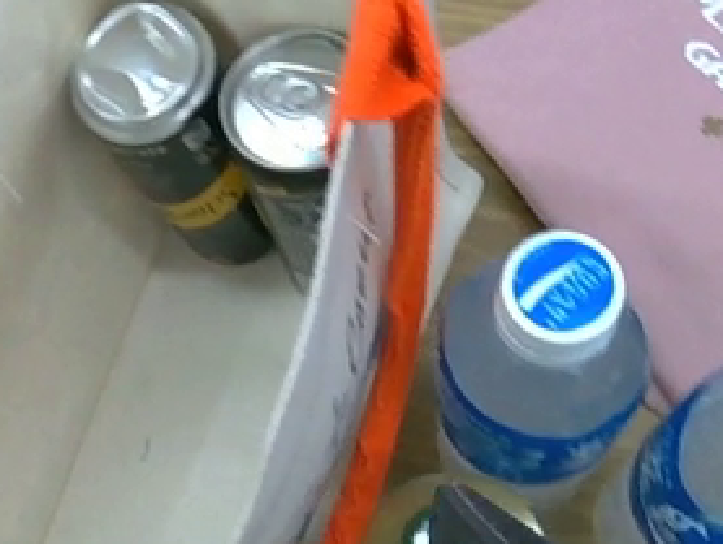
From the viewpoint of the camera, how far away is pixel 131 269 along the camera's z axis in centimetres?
48.3

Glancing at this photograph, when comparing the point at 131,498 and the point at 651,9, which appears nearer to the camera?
the point at 131,498

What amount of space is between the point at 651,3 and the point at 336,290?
32.6 centimetres

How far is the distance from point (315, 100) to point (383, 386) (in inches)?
3.94

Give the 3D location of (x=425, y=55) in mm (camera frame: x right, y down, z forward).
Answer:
(14, -48, 241)

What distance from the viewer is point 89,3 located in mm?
371

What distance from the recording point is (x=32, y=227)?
0.379 metres

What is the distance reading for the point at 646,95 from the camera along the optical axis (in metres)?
0.483

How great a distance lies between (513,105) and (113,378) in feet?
0.739

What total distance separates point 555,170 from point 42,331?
0.236m

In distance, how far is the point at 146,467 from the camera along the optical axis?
1.516 feet

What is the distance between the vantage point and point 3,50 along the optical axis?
329 millimetres

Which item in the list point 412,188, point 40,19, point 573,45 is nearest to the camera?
point 412,188

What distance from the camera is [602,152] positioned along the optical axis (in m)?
0.474

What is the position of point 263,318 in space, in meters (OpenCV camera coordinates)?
(-0.047, 0.022, 0.483)

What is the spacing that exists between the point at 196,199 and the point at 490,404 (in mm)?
171

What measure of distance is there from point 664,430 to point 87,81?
0.227 meters

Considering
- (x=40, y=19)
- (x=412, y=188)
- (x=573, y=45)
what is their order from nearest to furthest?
1. (x=412, y=188)
2. (x=40, y=19)
3. (x=573, y=45)

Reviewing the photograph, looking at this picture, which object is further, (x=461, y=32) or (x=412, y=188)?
(x=461, y=32)

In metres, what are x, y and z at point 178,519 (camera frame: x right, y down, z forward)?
(-0.084, 0.113, 0.453)

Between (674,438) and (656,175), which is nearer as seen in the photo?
(674,438)

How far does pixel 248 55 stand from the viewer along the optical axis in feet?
1.191

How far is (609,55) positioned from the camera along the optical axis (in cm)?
49.3
